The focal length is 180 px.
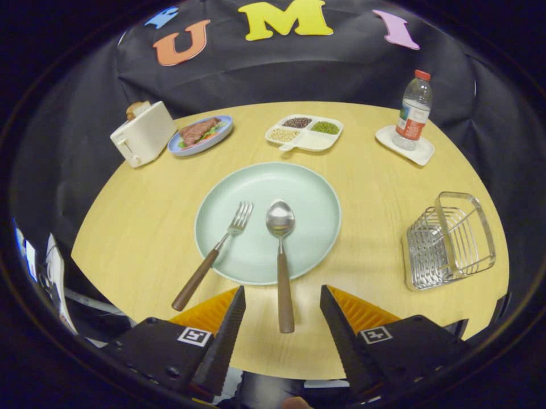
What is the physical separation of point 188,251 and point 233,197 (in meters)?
0.13

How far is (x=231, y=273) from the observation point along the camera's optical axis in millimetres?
209

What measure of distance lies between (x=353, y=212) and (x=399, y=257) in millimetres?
104

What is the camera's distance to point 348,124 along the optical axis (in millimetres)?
419

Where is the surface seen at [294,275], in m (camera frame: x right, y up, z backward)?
(0.023, -0.088, -0.184)

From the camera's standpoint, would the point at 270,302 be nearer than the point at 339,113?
Yes

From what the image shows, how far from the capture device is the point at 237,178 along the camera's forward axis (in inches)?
12.04

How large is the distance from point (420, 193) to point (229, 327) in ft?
1.14

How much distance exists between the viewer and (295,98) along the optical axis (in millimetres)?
647

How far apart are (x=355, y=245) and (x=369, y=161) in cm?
20.6

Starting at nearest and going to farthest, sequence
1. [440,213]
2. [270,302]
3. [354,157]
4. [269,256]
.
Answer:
[440,213] < [270,302] < [269,256] < [354,157]

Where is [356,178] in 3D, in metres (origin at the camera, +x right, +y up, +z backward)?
(0.145, 0.054, -0.295)

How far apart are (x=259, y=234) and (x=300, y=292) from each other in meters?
0.11

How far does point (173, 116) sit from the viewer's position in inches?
30.09

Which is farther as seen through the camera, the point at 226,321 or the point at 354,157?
the point at 354,157

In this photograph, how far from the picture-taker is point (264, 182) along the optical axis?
0.31 m

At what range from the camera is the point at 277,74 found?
0.56 metres

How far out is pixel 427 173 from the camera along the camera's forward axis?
0.27 meters

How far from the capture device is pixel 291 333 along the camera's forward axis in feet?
0.52

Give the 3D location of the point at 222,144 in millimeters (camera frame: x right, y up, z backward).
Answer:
(-133, 180, -441)

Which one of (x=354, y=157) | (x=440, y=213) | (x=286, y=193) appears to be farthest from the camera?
(x=354, y=157)

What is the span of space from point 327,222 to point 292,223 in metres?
0.05

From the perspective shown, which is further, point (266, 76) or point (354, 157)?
point (266, 76)
